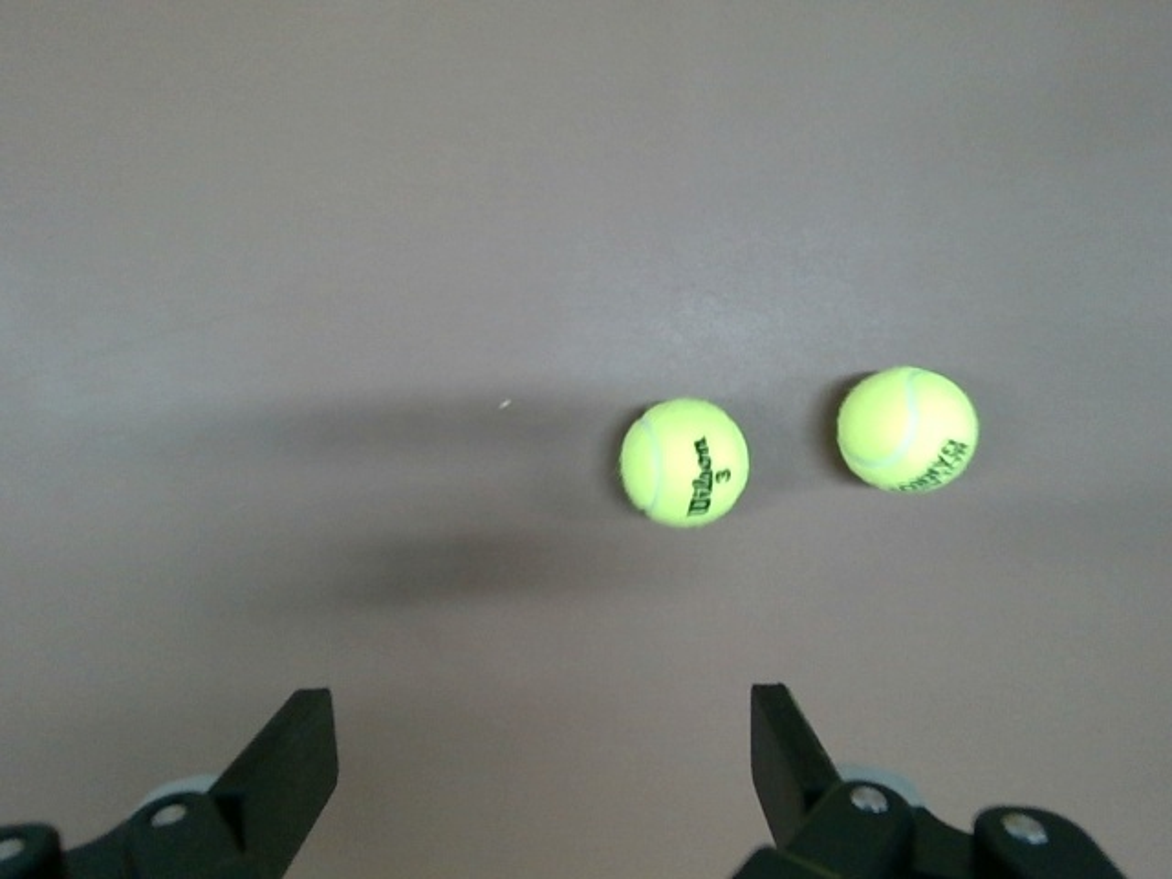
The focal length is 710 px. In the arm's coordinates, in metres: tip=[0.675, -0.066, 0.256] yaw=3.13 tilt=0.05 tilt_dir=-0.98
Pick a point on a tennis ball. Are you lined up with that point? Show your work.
Tennis ball: at (685, 453)
Where the gripper would land: (580, 511)
Error right in the image ≈ 0.056 m
Error up in the image ≈ 0.040 m
Image right, in the arm's axes = (cos(yaw), sin(yaw)) = (cos(3.13), sin(3.13)) = (-1.000, 0.012)
Image up, in the arm's axes = (-sin(yaw), cos(yaw)) = (-0.012, -1.000)
Move = error right × image right + error up × image up = 0.056 × (-1.000, 0.012) + 0.040 × (-0.012, -1.000) = (-0.056, -0.039) m
New position = tip + move = (0.675, -0.066) + (-0.056, -0.039) = (0.619, -0.105) m
Length of the move = √((-0.056)² + (-0.039)²) = 0.068 m
Lined up (within 0.02 m)? 0.068 ≥ 0.02, so no
